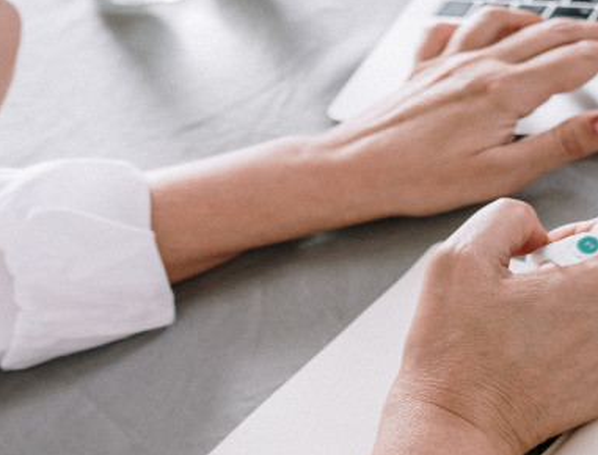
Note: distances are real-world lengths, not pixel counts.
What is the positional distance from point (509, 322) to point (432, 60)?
11.9 inches

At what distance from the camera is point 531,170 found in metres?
0.79

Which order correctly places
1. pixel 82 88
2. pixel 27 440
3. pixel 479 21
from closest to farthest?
1. pixel 27 440
2. pixel 479 21
3. pixel 82 88

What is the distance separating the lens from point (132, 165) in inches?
35.9

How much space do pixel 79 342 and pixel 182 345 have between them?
0.23 feet

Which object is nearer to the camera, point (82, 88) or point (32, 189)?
point (32, 189)

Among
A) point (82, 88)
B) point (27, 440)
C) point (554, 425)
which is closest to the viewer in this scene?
point (554, 425)

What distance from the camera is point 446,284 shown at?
65 centimetres

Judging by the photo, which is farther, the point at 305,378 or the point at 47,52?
the point at 47,52

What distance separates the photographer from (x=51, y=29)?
116 cm

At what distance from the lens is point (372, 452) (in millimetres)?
610

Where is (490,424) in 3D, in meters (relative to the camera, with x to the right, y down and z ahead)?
(0.09, 0.09, 0.61)

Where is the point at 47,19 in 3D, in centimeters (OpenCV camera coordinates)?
(-23, -19, 118)

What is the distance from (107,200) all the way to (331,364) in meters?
0.22

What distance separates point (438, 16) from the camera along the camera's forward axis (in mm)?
965

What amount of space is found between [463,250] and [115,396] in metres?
0.23

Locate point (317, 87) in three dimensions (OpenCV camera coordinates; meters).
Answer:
(0.01, -0.10, 0.96)

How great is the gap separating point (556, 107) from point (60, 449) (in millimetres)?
379

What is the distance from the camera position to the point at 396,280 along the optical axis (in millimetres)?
763

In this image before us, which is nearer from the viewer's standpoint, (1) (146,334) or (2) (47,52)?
(1) (146,334)

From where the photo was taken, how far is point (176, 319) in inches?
31.7

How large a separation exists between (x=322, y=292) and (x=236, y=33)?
1.15 ft

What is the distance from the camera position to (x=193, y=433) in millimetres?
709
